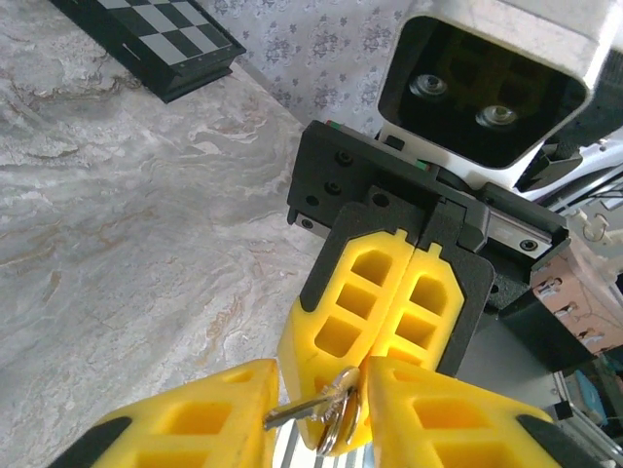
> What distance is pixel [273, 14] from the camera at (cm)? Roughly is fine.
Close to 64 centimetres.
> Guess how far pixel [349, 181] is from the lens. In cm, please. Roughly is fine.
I'd say 14 centimetres.
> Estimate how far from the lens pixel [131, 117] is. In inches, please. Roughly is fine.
15 inches.
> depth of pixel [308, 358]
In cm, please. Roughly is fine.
Roughly 11 centimetres.
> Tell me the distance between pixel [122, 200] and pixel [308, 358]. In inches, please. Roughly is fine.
roughly 11 inches
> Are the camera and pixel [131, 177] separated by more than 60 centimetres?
no
